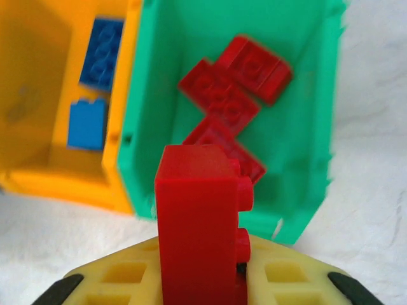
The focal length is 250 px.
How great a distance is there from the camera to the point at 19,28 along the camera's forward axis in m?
0.197

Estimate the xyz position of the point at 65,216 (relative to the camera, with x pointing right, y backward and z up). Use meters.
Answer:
(-0.132, -0.242, -0.061)

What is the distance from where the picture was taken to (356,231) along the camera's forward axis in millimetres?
200

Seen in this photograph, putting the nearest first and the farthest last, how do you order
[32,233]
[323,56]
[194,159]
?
[194,159], [323,56], [32,233]

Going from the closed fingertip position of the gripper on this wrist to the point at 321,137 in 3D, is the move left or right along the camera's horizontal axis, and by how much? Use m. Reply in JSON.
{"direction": "right", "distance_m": 0.064}

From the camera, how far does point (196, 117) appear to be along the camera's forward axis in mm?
223

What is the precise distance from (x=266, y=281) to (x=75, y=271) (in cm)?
4.9

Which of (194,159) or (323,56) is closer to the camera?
(194,159)

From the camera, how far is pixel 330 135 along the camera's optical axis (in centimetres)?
13.5

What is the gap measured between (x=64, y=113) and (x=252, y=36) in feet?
0.632

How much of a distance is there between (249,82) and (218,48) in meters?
0.052

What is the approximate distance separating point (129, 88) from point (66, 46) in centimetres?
14.3

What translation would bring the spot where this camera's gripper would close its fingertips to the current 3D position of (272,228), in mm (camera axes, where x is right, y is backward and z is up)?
(49, -80, -17)

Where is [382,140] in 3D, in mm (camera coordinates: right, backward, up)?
(148, -202, 10)

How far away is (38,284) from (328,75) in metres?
0.304

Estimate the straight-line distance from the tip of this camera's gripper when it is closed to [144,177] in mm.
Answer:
88

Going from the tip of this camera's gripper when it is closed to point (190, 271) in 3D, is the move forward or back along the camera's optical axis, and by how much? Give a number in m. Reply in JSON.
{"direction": "back", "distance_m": 0.034}

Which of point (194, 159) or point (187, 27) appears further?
point (187, 27)

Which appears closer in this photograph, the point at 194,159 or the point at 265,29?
the point at 194,159

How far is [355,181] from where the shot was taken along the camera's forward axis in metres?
0.203

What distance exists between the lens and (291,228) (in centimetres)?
16.2

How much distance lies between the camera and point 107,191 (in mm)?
187

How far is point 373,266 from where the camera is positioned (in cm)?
19.6

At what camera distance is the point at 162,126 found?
0.635 ft

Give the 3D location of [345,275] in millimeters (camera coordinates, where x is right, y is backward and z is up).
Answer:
(36, -62, -31)

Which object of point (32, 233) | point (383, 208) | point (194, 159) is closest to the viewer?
point (194, 159)

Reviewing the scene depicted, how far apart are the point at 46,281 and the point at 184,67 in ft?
0.799
